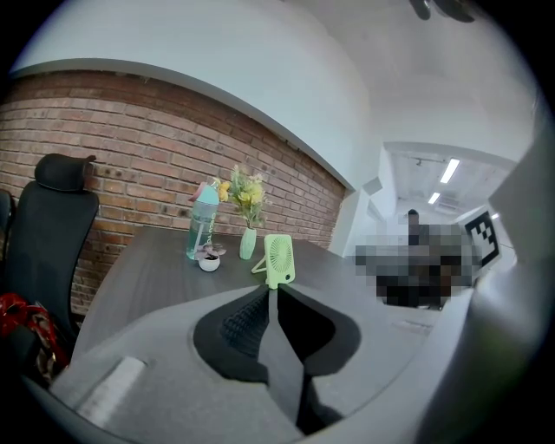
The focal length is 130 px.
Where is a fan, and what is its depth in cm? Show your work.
Pixel: (278, 245)
Endpoints: (273, 234), (273, 288)
Size in the image = 288 - 234 = 54 px
Actual size: about 16.1 cm
Depth = focal length * actual size / size in the image = 130 * 16.1 / 54 = 38.8 cm
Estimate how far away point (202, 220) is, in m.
0.370
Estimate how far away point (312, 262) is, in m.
0.677
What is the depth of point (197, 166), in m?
0.559
